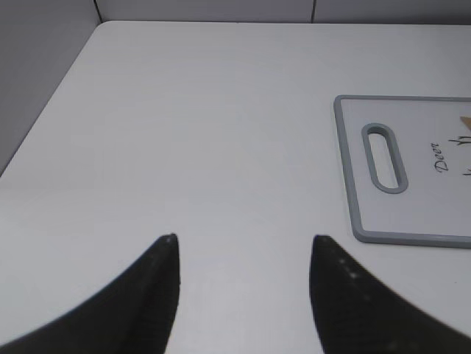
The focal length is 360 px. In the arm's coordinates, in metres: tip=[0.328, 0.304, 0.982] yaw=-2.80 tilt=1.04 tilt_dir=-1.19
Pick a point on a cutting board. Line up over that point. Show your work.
Cutting board: pixel (401, 237)
Where the gripper would land: below the picture
Offset right in the picture ≈ 0.145 m
Offset up in the picture ≈ 0.121 m
Picture right, in the arm's axes = (cos(yaw), sin(yaw)) = (cos(-2.80), sin(-2.80)) = (-0.942, -0.335)
Picture up, in the arm's axes = (-sin(yaw), cos(yaw)) = (0.335, -0.942)
Move = offset right × picture right + offset up × picture up = 0.145 × (-0.942, -0.335) + 0.121 × (0.335, -0.942) = (-0.096, -0.163) m
New position = tip + move = (0.328, 0.304) + (-0.096, -0.163) = (0.232, 0.141) m
Length of the move = √((-0.096)² + (-0.163)²) = 0.189 m
Lined up before the move (within 0.02 m)? 0.189 ≥ 0.02, so no
